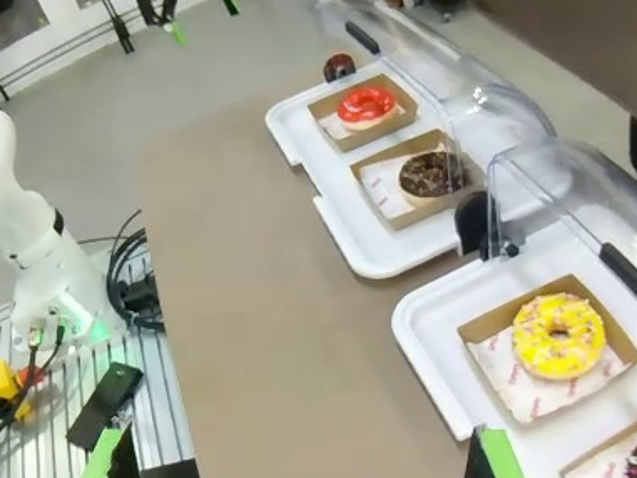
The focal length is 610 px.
Input: With the red-iced donut at (368, 106) as zero, what's the depth of the spot at pixel (229, 76), in feet? A rough figure will do. Just the number.
Output: 7
Input: closer one? the spot at pixel (122, 355) / the spot at pixel (310, 365)
Output: spot at pixel (310, 365)
Input: Which is further off, the spot at pixel (104, 61) or the spot at pixel (387, 455)?
Output: spot at pixel (104, 61)
Input: How far is the spot at pixel (92, 2) from me, looking through this camera, in feet? A rough figure will do. Just the number.
Output: 13
Input: Find the depth of the spot at pixel (271, 0). In feet, please. A rough figure will do. Just the number.
Output: 12
Input: Could you work out the distance between the red-iced donut at (368, 106) and the spot at pixel (271, 0), in feet? A rough figure will do. Just the number.
Output: 10
Input: Determine the distance from the spot at pixel (92, 2) to the spot at pixel (229, 76). In feet, please. A rough figure will do. Just the number.
Output: 5
